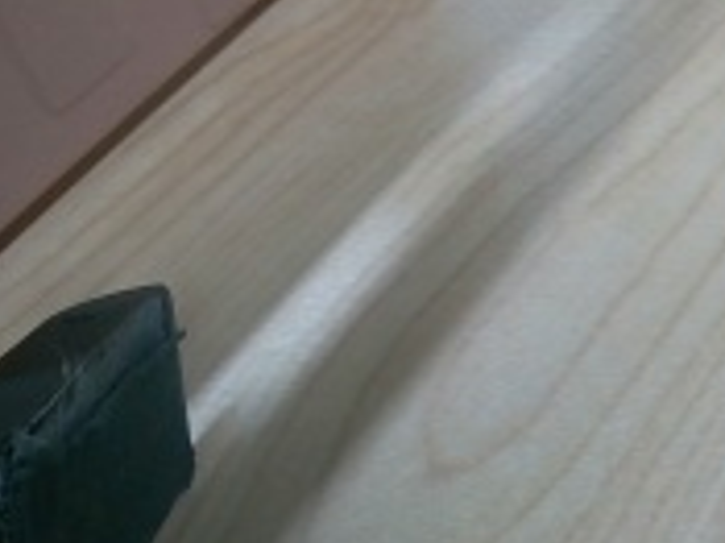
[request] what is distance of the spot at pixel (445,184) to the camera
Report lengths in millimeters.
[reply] 120 mm
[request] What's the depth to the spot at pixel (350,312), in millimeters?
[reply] 112 mm
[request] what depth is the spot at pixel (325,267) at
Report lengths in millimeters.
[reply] 116 mm
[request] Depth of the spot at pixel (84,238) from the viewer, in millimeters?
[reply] 121 mm
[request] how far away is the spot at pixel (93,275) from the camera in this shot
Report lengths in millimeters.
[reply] 119 mm
